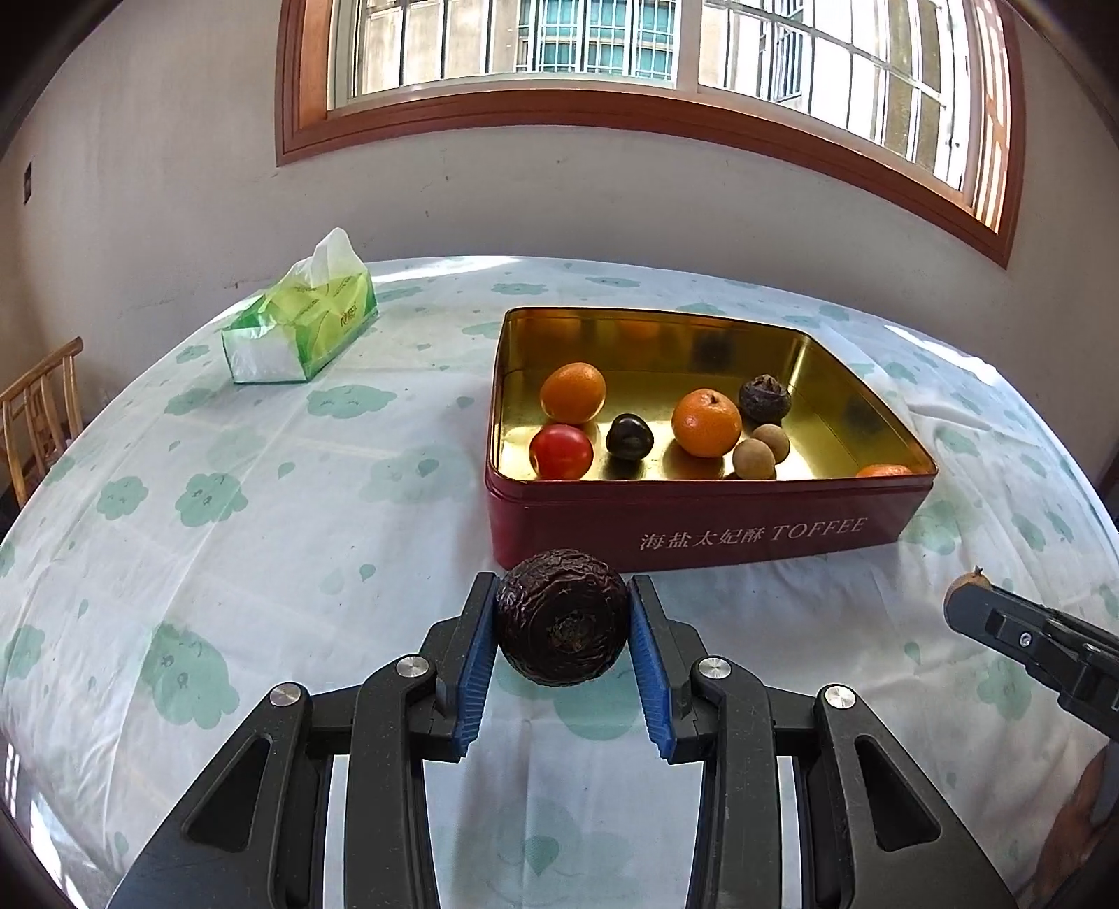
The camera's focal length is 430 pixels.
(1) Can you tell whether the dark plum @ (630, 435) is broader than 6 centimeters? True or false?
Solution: false
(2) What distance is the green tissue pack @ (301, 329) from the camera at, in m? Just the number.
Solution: 0.269
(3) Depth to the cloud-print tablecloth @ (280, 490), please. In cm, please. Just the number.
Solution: 20.3
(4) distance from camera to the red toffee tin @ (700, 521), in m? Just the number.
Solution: 0.161
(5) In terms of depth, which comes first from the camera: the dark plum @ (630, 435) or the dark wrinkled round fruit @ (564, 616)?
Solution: dark wrinkled round fruit
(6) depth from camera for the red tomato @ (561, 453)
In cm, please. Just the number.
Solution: 20.1
